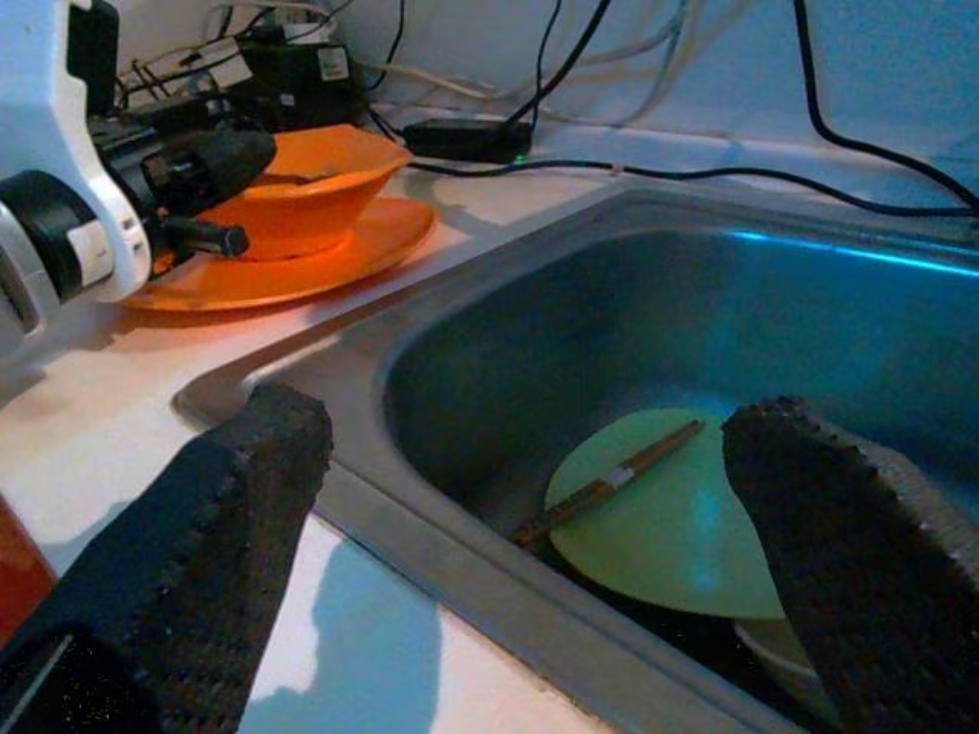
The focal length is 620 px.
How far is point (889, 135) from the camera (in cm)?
44.2
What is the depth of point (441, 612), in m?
0.18
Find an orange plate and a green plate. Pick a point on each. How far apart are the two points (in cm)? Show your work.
Orange plate: pixel (392, 225), depth ≈ 42.5 cm
Green plate: pixel (670, 543), depth ≈ 39.0 cm
Gap in the image plane ≈ 27.8 cm
Depth gap = 42.5 − 39.0 = 3.5 cm
Total distance = √(gap in the image plane² + depth gap²) = √(27.8² + 3.5²) = 28.0 cm
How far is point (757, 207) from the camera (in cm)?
47.2
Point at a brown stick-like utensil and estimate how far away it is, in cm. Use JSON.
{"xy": [597, 493], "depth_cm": 41.9}
